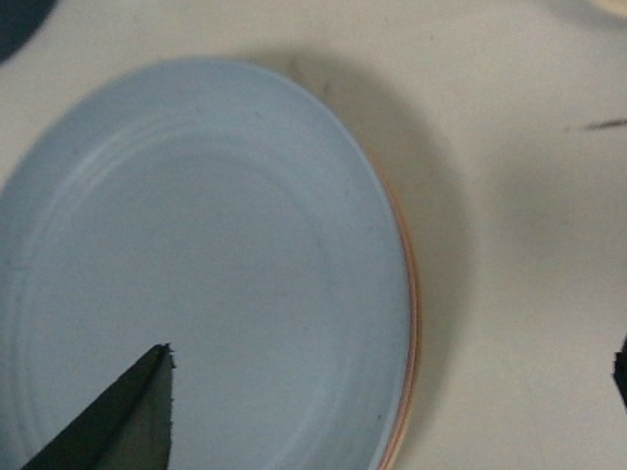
(1) Is point (482, 105) farther from the camera than point (99, 258)? Reply YES or NO.
Solution: NO
(2) Looking at this photo, what's the depth of point (542, 138)? (Unit: m) Leave out the unit.
Solution: 0.234
(3) Tell me the distance between the camera and point (311, 17). (Unit: m) Leave out the unit.
Solution: 0.301
(4) Point (482, 105) is how far from point (311, 17)? (Unit: m) Leave out the unit.
Solution: 0.106
(5) What distance is point (305, 185) from the camera at? (Unit: m) Leave out the unit.
Solution: 0.258
(6) how far point (606, 133) from point (305, 185)
(Unit: m) Leave out the unit.
Solution: 0.122
